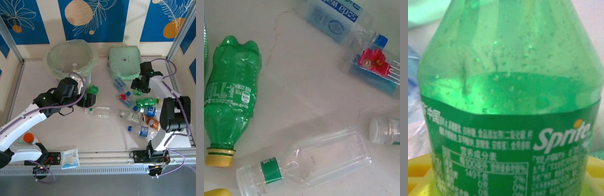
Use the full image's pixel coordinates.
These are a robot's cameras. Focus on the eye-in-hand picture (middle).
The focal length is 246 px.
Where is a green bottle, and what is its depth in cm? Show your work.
Pixel: (231, 94)
Endpoints: (215, 166), (241, 43)
Span in the image = sqrt((241 - 215)**2 + (166 - 43)**2) = 126 px
Actual span ~ 15.5 cm
Depth = focal length * actual span / span in the image = 246 * 15.5 / 126 = 30.3 cm
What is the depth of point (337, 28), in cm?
39.6
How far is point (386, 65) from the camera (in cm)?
38.3
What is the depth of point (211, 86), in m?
0.287
